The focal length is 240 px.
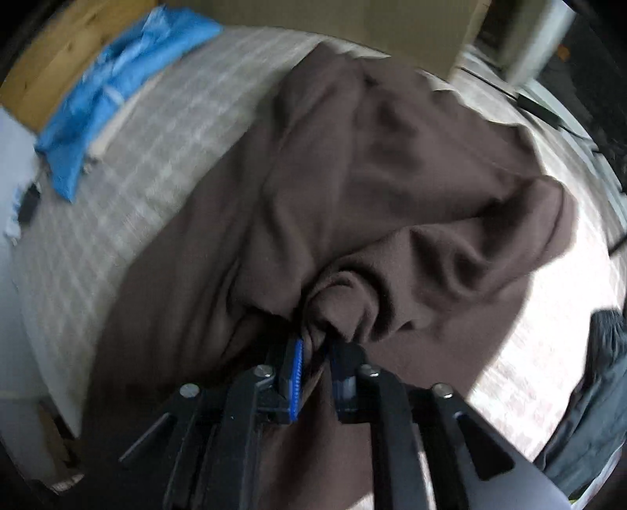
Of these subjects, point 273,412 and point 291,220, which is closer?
point 273,412

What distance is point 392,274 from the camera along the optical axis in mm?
109

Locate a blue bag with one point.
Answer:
(114, 82)

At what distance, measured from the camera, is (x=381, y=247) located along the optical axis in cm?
11.2

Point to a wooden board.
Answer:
(59, 59)

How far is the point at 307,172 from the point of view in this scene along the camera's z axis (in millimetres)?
126

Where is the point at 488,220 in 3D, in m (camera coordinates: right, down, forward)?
(0.111, -0.025, 0.121)

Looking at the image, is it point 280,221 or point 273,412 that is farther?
point 280,221

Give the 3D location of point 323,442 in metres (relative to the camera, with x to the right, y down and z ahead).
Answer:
(0.006, 0.106, 0.110)

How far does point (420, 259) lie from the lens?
0.116 meters

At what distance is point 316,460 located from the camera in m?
0.104

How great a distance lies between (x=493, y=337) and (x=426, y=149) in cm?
13.0

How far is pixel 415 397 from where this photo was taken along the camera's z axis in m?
0.066

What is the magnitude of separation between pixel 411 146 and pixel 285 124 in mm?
79

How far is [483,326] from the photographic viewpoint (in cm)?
12.0

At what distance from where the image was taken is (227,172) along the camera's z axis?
137mm

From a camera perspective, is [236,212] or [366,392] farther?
[236,212]

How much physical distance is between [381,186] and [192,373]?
0.501 feet

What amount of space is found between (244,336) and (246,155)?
106mm
